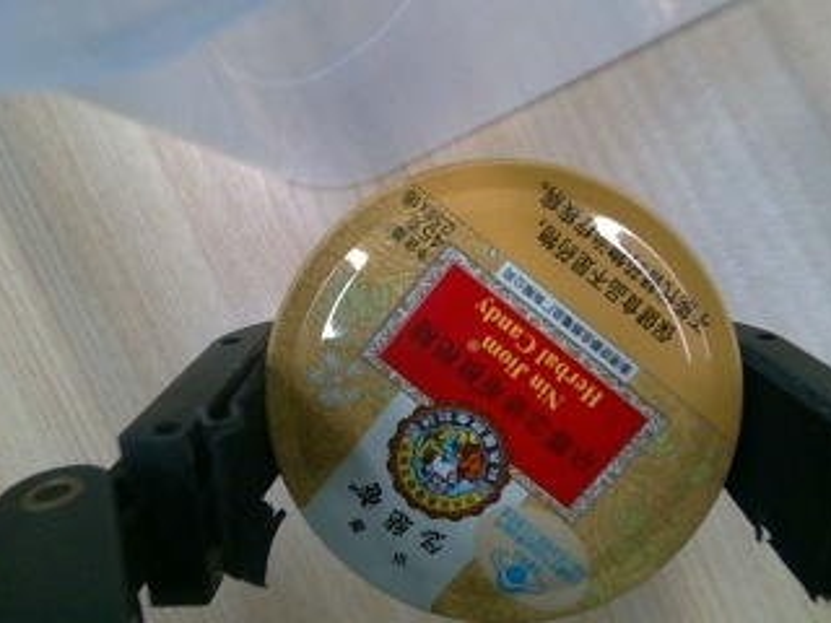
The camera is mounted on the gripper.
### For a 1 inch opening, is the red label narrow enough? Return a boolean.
true

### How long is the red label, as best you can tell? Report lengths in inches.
1.3 inches

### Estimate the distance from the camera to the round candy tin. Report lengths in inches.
2.8 inches

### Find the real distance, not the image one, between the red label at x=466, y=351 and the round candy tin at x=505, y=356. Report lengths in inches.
0.2 inches

